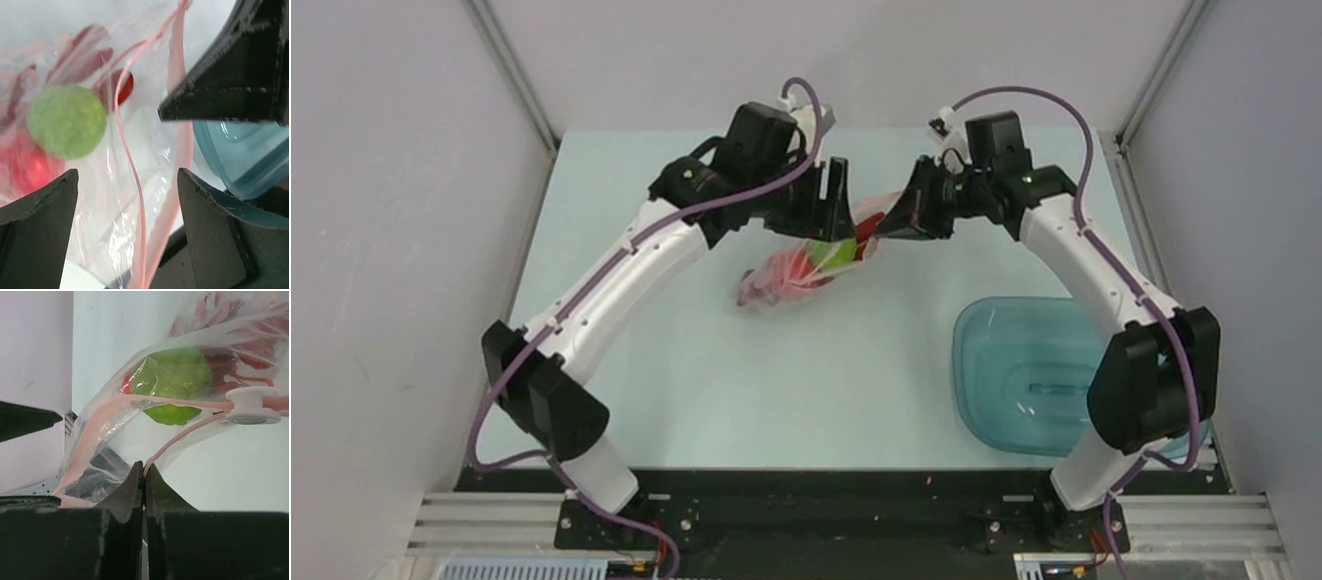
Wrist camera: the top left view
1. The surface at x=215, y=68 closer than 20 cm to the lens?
yes
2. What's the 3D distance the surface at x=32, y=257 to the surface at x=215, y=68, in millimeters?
150 mm
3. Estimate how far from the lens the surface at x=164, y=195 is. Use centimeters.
45.1 cm
